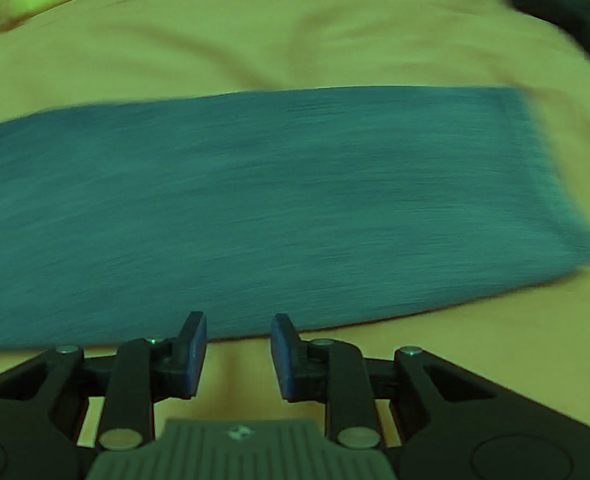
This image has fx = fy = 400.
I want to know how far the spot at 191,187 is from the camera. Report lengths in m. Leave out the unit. 0.267
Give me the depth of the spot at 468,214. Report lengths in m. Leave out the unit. 0.235
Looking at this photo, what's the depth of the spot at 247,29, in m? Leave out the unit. 0.403
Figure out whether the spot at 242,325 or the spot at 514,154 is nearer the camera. spot at 242,325
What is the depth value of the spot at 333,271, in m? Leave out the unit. 0.222
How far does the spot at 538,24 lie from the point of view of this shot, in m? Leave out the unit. 0.420
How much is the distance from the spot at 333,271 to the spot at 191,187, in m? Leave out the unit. 0.115
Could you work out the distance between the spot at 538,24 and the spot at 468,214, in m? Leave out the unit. 0.405
